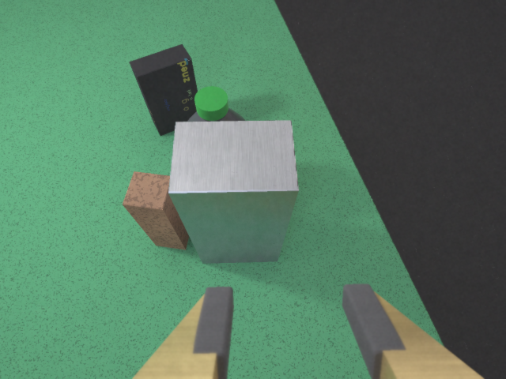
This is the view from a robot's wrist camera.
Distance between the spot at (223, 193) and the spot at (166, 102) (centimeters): 25 cm
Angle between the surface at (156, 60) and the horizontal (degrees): 0 degrees
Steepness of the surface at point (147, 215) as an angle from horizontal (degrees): 90 degrees
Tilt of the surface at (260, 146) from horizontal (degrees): 0 degrees
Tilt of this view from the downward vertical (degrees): 28 degrees
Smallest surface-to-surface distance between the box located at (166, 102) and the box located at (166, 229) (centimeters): 13 cm
